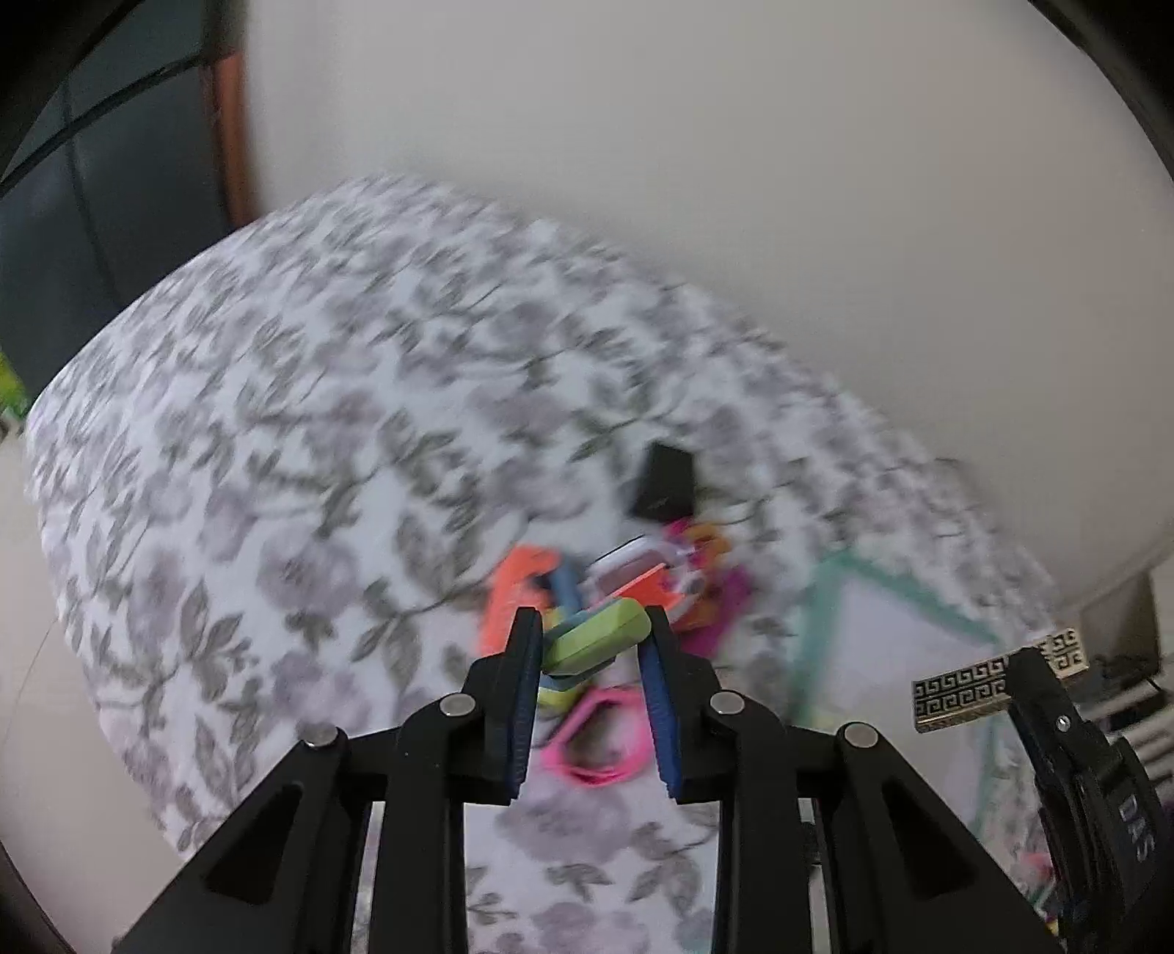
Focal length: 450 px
### Does a 0.7 in opening suffice to grasp the black cube across its width?
(1) No (2) Yes
(1)

### How far does the camera sit from the flowered bedspread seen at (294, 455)?
(1) 10.9 in (2) 6.5 in
(1)

